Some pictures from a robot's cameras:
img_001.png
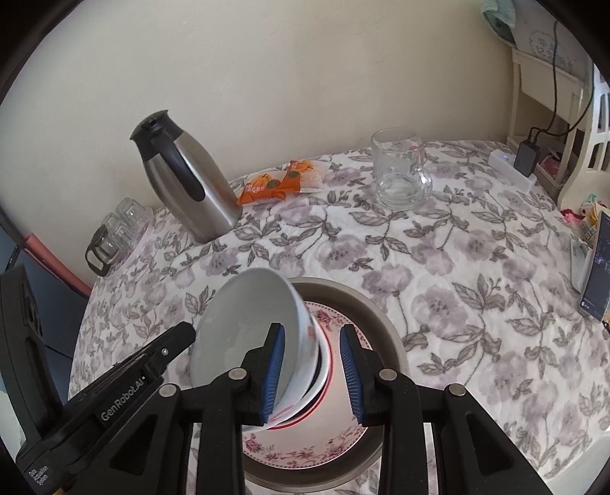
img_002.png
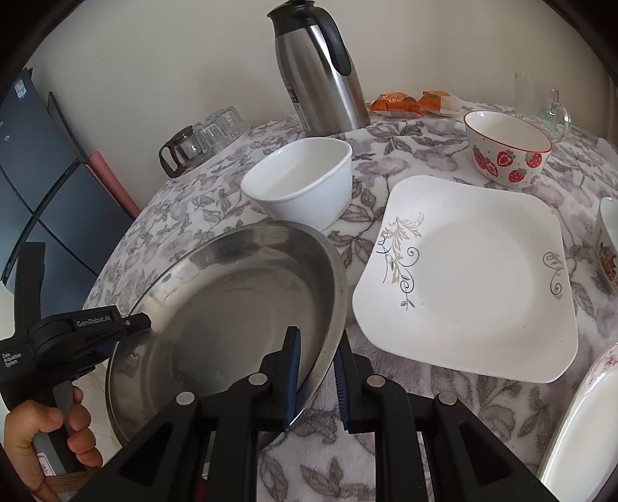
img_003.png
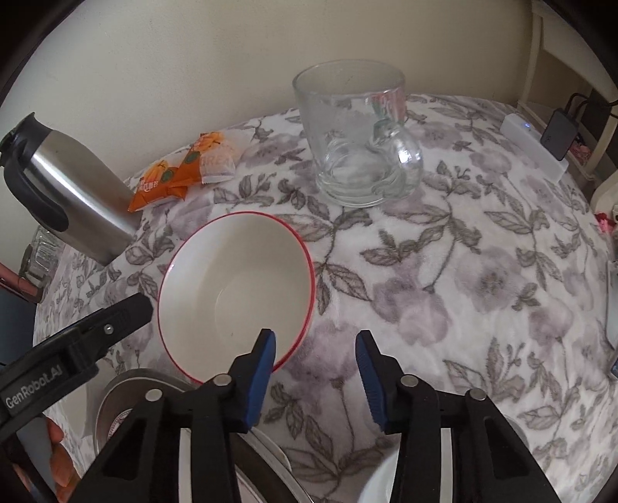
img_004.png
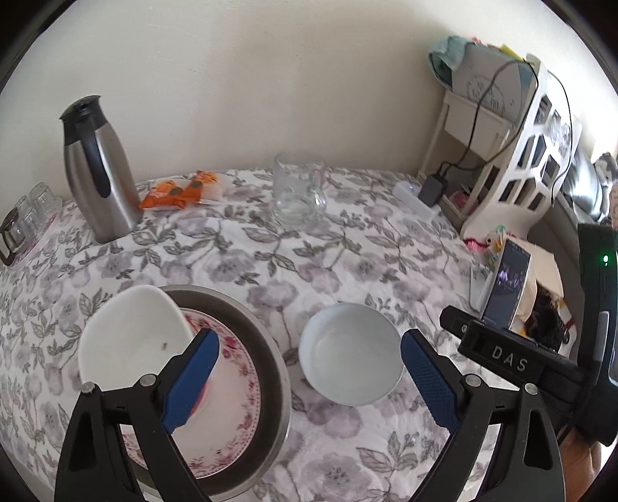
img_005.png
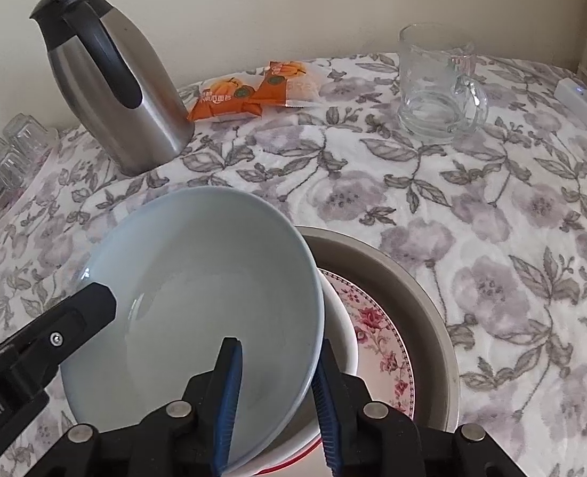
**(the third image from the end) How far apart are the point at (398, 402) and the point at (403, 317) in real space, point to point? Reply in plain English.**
About 10.5 cm apart.

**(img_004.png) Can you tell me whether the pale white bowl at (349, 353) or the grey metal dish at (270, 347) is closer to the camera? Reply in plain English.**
The closer one is the grey metal dish.

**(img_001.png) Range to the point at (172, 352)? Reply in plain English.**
Around 13.7 cm.

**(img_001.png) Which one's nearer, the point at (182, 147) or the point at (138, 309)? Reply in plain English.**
The nearer one is the point at (182, 147).

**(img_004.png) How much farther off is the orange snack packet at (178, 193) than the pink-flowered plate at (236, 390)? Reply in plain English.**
The orange snack packet at (178, 193) sits 18.2 cm further back.

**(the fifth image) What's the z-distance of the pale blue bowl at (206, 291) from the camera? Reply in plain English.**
Maybe 14.1 cm.

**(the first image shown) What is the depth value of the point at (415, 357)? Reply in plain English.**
Looks like 23.6 cm.

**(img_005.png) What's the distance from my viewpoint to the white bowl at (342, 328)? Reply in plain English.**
Approximately 12.6 cm.

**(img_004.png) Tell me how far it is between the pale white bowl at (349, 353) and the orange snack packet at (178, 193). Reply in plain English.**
approx 40.1 cm

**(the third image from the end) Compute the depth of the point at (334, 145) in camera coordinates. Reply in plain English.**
Somewhere near 15.4 cm.

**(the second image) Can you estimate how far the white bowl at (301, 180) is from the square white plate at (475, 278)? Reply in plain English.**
22.5 cm

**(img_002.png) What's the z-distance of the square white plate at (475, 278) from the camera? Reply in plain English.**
15.1 cm.

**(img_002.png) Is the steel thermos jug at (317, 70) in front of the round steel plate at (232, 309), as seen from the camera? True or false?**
false

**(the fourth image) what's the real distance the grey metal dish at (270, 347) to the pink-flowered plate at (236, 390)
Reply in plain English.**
About 5.9 cm, straight-line.

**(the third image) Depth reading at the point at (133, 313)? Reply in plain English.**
About 10.4 cm from the camera.

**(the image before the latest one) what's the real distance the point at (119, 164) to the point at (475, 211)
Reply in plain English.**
Somewhere around 69.5 cm.

